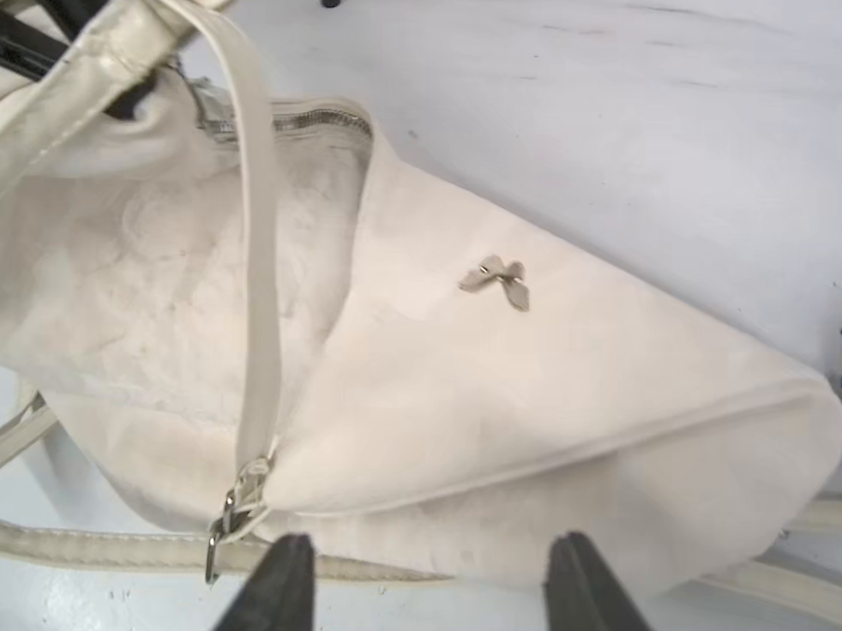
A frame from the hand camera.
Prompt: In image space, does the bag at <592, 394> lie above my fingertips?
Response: yes

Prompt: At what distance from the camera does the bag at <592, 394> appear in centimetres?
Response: 20.8 cm

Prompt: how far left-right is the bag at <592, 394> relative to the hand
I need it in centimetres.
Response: right 5.7 cm

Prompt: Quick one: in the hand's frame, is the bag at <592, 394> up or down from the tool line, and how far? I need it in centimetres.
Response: down 5.3 cm

